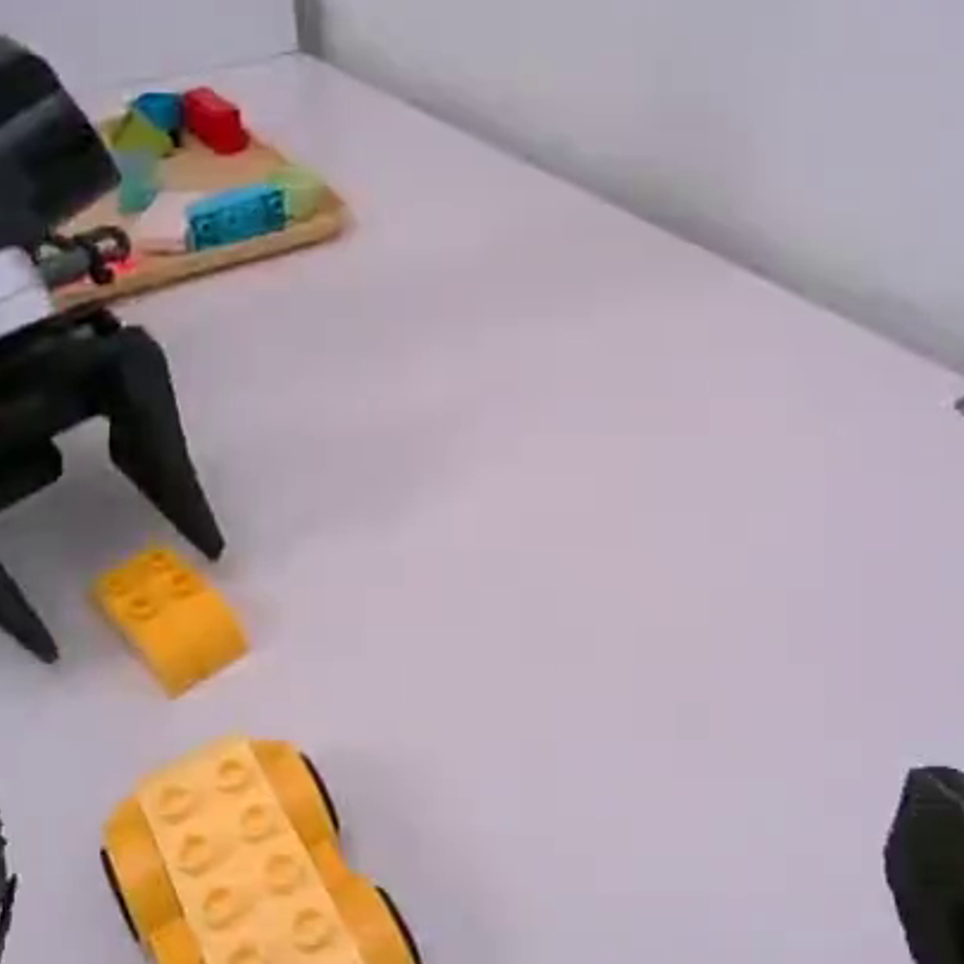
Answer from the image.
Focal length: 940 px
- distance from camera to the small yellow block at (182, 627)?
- Around 31.9 centimetres.
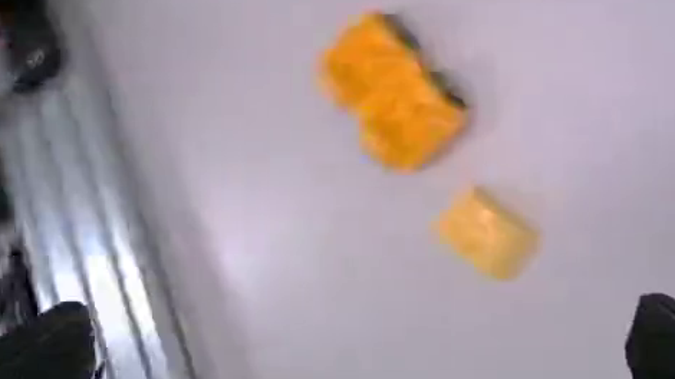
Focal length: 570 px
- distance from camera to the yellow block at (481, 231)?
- Around 32.6 centimetres.
